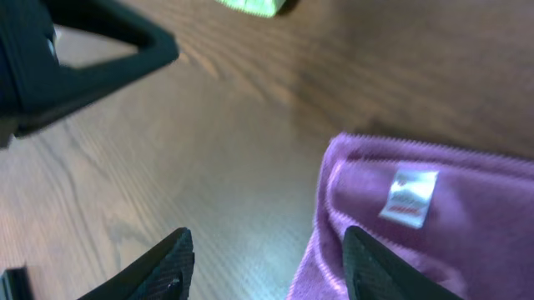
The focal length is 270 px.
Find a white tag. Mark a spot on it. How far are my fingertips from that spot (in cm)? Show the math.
Where the fingertips would meet: pixel (264, 248), depth ≈ 9.5 cm
White tag: pixel (405, 209), depth ≈ 15.4 cm
Forward = object depth - fingertip depth = 15.4 - 9.5 = 5.9 cm
Right of the fingertips ≈ 8.1 cm
Down from the fingertips ≈ 0.0 cm
Straight-line distance = √(forward² + right² + down²) = √(5.9² + 8.1² + 0.0²) = 10.0 cm
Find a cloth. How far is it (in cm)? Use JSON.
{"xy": [470, 249], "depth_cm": 15.1}
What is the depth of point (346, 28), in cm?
22.6
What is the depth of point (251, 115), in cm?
25.4
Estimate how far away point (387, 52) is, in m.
0.204
